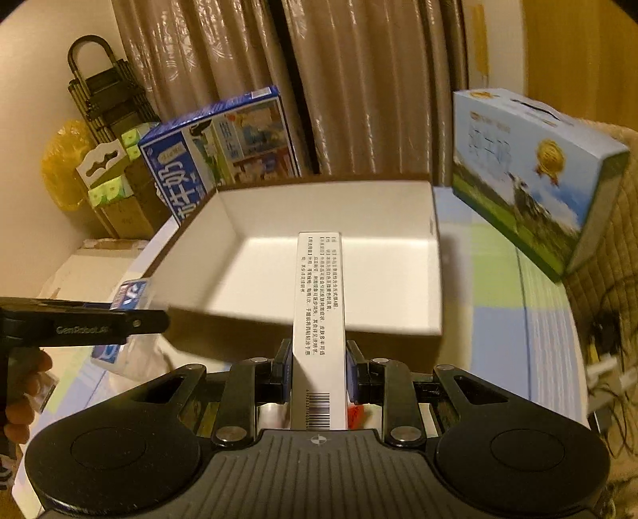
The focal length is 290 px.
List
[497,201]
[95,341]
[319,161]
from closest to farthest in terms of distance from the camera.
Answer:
[95,341]
[497,201]
[319,161]

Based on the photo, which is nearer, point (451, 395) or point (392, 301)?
point (451, 395)

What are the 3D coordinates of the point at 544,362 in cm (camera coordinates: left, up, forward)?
(-26.6, -10.1, 26.6)

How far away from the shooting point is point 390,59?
1.056 m

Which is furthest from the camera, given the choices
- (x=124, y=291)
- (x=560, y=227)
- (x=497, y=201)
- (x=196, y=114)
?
(x=196, y=114)

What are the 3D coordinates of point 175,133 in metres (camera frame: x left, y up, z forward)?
(0.257, 0.257, 0.447)

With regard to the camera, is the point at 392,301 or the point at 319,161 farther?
the point at 319,161

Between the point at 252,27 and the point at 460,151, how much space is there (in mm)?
1257

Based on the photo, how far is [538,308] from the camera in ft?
1.037

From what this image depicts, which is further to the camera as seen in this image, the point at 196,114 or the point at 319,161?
the point at 319,161

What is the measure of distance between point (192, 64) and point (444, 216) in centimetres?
159.1

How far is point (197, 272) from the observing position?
1.412ft

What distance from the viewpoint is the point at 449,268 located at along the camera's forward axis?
398 millimetres

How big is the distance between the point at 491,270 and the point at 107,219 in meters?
1.606

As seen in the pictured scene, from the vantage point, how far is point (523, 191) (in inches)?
13.24

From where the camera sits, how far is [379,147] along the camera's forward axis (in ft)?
4.500

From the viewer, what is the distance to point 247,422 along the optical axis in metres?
0.062

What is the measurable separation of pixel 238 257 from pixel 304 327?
0.404 metres

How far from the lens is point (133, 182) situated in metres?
1.016

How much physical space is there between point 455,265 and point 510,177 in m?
0.159

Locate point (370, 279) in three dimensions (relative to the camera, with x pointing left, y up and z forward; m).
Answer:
(-0.072, -0.004, 0.411)

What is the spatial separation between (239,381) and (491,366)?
306 millimetres

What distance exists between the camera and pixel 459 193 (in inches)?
19.43
